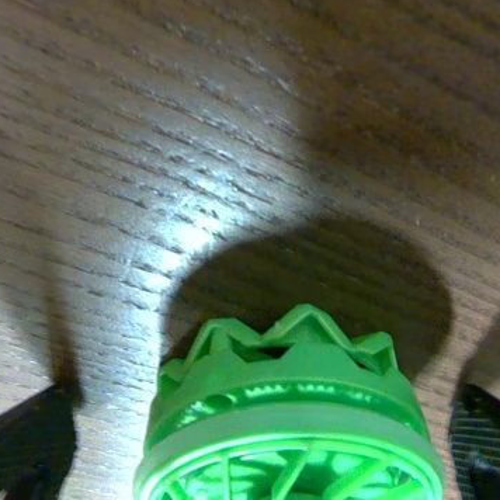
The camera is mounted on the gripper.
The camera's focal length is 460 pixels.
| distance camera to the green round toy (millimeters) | 62 |
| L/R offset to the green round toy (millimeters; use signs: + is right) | +5 |
